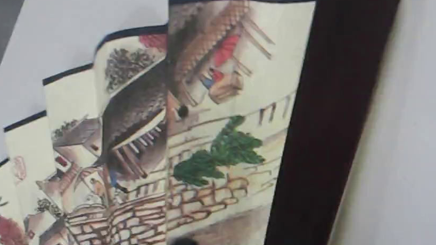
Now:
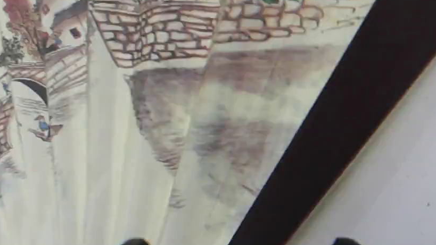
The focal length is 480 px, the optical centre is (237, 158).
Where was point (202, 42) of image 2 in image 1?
[158, 228]
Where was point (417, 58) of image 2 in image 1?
[330, 202]
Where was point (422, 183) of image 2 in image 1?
out of view
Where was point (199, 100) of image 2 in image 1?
out of view
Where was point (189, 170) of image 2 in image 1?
out of view
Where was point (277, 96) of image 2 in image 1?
out of view
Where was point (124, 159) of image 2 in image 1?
out of view
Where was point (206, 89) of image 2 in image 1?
out of view
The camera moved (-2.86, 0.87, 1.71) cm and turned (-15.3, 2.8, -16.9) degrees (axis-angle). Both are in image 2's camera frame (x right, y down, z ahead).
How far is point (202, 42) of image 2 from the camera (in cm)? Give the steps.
Same point in image 1: (158, 228)
Lens distortion: small
With the camera's turn undone = (158, 228) rotated by (15.3, -2.8, 16.9) degrees = (135, 71)
Shift in x = 135 - 202 = -67 px
Pixels from centre = 135 - 237 = -102 px
Depth = (focal length * move right - pixels from centre * move ahead) / shift = (480 * (-2.86) - (-102) * 1.71) / (-67) = (-1372.8 - (-174.42)) / (-67) = -1198.38 / (-67) = 17.9 cm
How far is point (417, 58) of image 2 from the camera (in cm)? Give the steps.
Same point in image 1: (330, 202)
Lens distortion: small
With the camera's turn undone = (330, 202) rotated by (15.3, -2.8, 16.9) degrees = (309, 97)
Shift in x = 309 - 417 = -108 px
Pixels from centre = 309 - 237 = 72 px
Depth = (focal length * move right - pixels from centre * move ahead) / shift = (480 * (-2.86) - 72 * 1.71) / (-108) = (-1372.8 - 123.12) / (-108) = -1495.92 / (-108) = 13.9 cm
